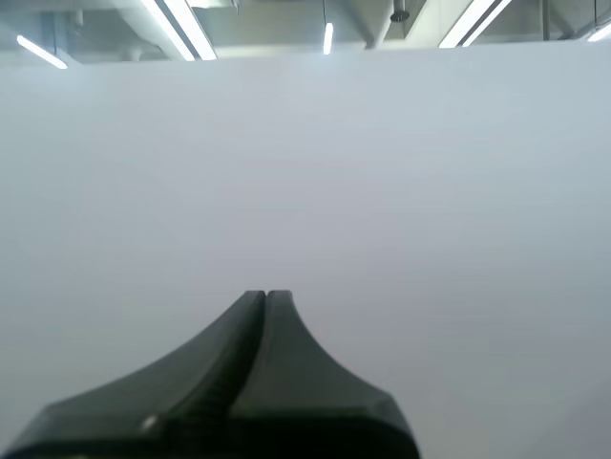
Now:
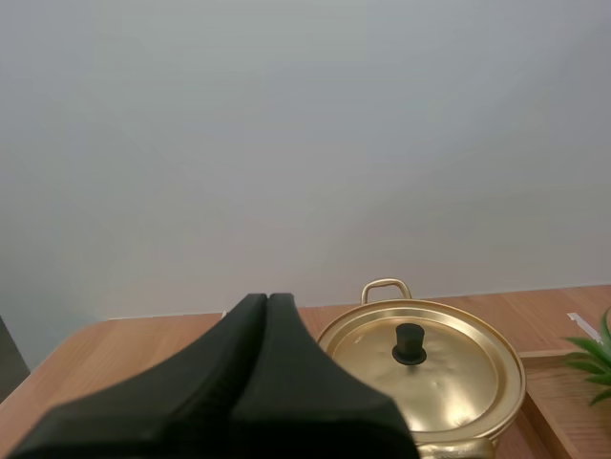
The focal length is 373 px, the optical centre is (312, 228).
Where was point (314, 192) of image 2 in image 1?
out of view
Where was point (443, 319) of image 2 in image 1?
out of view
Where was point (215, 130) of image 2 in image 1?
out of view
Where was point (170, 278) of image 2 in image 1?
out of view
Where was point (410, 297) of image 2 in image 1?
out of view
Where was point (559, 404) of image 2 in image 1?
out of view
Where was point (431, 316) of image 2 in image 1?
out of view
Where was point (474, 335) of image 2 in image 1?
out of view
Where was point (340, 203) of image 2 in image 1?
out of view
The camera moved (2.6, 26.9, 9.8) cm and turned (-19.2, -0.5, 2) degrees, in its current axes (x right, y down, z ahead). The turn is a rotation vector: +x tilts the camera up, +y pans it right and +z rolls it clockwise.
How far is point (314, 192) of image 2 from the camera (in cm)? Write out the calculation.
In image 1: out of view, so can't triangulate
Depth by eye ≈ 47.5 cm
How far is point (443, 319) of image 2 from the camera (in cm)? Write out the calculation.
In image 1: out of view, so can't triangulate
Depth by eye ≈ 36.3 cm
